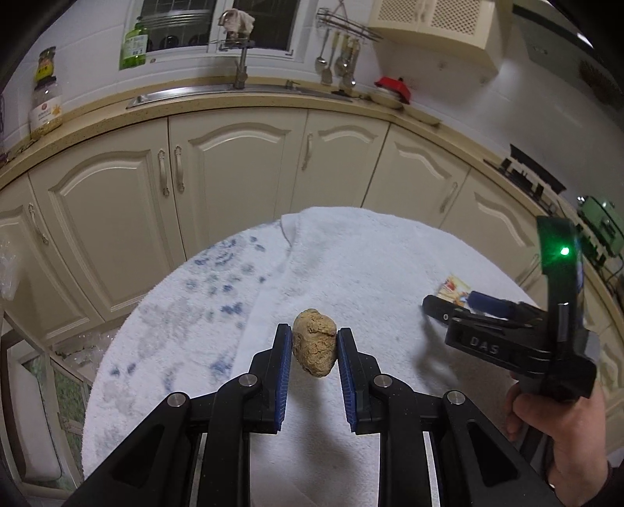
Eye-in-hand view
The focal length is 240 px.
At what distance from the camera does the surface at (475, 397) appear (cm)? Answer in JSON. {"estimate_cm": 18.3}
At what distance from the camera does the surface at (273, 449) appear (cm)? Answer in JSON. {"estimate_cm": 13.6}
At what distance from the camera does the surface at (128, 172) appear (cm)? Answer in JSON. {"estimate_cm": 45.4}
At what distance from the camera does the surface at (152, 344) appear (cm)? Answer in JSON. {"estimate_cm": 17.1}
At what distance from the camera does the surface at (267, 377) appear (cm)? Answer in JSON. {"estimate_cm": 8.2}
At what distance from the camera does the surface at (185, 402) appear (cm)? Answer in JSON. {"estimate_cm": 6.4}
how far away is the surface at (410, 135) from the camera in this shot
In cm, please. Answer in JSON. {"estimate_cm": 82.7}
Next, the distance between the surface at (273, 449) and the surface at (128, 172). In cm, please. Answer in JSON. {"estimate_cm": 65.1}
